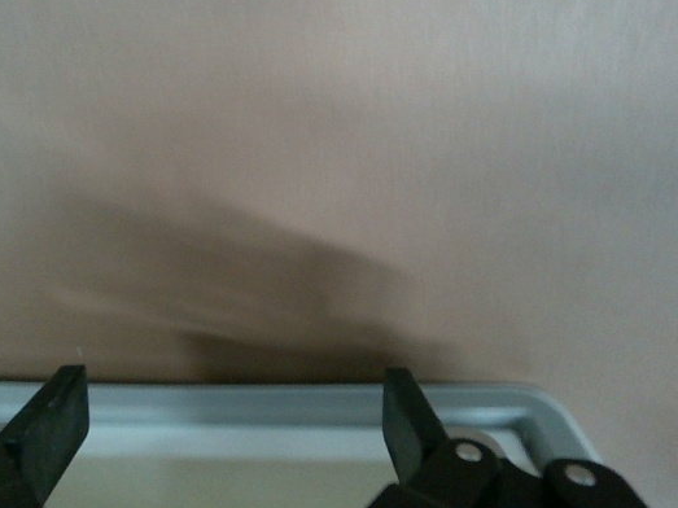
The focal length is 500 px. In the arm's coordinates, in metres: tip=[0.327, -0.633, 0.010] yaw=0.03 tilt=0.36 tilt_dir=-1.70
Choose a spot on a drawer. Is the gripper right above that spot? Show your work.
Drawer: pixel (239, 404)
Where the gripper would land: (241, 352)
Gap right in the image ≈ -0.002 m
Gap up in the image ≈ -0.017 m
Image right, in the arm's axes = (cos(yaw), sin(yaw)) = (cos(0.03), sin(0.03)) = (1.000, 0.030)
Image up, in the arm's axes = (-sin(yaw), cos(yaw)) = (-0.030, 1.000)
Move = gap right · image right + gap up · image up = -0.002 · (1.000, 0.030) + (-0.017) · (-0.030, 1.000) = (-0.001, -0.017) m
Target = tip + move = (0.327, -0.633) + (-0.001, -0.017) = (0.326, -0.650) m
Length of the move = √((-0.001)² + (-0.017)²) = 0.017 m
Lined up (within 0.02 m)? 0.017 < 0.02, so yes
